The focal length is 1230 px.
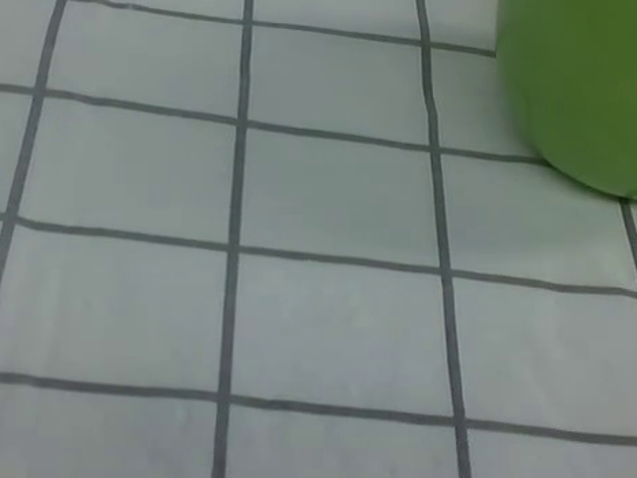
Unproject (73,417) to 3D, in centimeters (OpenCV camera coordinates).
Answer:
(-4.4, 3.2, 22.5)

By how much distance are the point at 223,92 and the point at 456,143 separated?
0.057 m

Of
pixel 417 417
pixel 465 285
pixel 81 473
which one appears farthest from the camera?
pixel 465 285

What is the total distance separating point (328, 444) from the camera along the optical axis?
0.232 meters

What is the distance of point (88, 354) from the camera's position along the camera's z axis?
0.234 meters

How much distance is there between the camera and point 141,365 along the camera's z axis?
0.772 feet

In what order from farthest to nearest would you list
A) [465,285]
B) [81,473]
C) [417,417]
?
[465,285] > [417,417] > [81,473]

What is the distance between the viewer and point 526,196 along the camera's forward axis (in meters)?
0.287

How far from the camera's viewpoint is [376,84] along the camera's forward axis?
303 millimetres

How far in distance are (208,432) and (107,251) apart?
0.046m

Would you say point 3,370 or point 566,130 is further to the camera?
point 566,130

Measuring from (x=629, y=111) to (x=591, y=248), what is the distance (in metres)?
0.034

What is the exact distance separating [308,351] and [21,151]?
77 mm

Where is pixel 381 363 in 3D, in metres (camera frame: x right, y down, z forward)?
(0.013, 0.025, 0.247)

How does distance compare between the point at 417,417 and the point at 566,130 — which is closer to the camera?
the point at 417,417

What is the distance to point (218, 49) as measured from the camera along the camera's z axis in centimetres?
30.0

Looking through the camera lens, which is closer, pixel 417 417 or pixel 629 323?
pixel 417 417

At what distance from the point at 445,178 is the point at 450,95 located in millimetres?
30

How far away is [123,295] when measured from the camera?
0.804 feet

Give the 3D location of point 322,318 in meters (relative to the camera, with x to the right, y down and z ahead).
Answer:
(0.001, 0.016, 0.251)

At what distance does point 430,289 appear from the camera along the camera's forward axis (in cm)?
26.2

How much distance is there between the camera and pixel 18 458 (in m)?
0.217

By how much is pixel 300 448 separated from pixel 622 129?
0.101 meters
